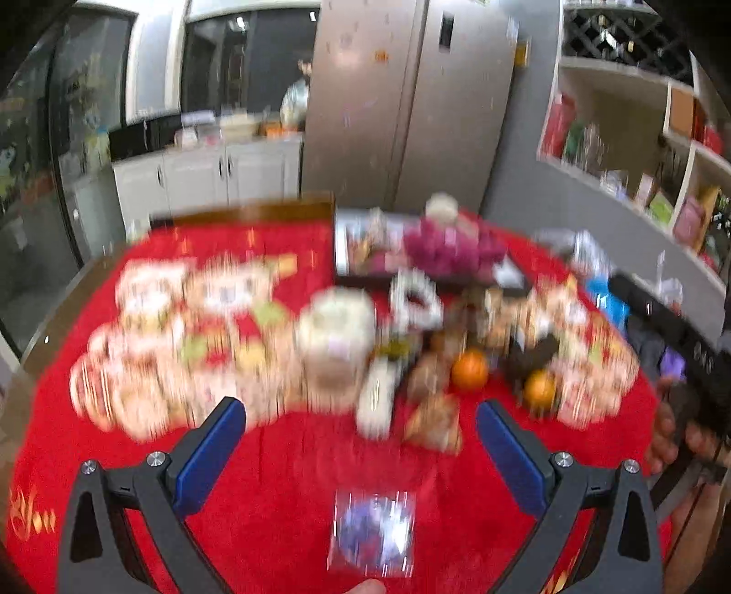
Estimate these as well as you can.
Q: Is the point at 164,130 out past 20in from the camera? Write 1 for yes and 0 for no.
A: 1
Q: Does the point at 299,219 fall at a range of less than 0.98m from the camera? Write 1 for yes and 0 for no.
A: 1
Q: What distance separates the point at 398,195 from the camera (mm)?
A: Roughly 1199mm
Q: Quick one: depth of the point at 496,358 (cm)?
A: Roughly 29.2cm
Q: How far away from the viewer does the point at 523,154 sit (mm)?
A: Roughly 939mm
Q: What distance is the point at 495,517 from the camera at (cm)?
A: Roughly 16.7cm
